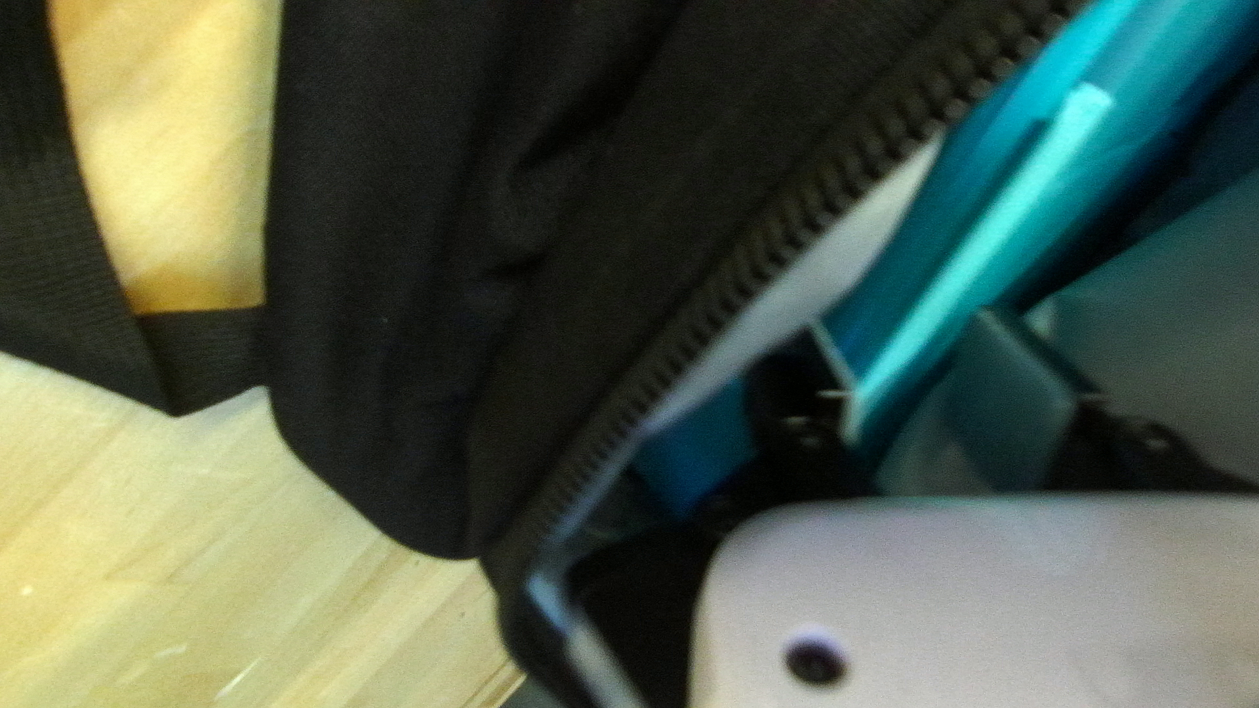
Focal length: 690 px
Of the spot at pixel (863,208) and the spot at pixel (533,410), the spot at pixel (863,208) is higher.
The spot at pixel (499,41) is 2.0 cm above the table.
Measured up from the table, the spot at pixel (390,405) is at 2.3 cm.
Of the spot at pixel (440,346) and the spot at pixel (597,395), the spot at pixel (597,395) is higher.
